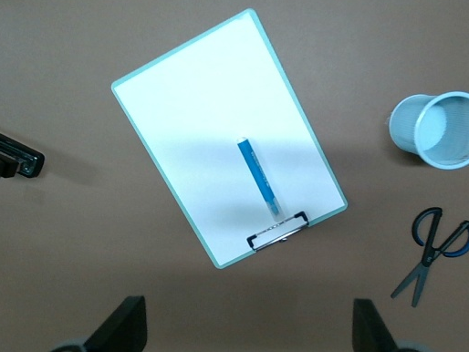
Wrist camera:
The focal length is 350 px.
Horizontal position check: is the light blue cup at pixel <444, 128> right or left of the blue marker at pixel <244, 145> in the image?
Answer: Right.
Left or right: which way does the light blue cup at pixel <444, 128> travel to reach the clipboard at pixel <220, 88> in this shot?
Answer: Left.
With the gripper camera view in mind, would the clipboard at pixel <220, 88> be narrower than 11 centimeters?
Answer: No.
